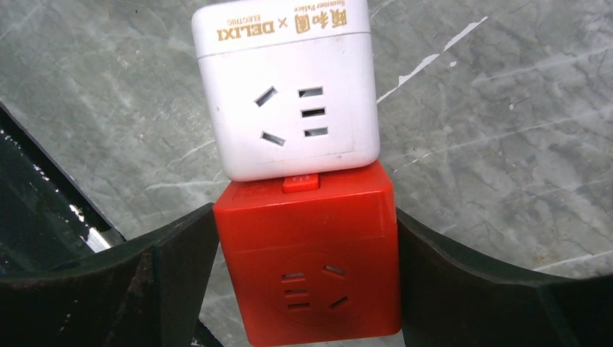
The distance from the fingertips to the red cube adapter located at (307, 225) is 50 mm.
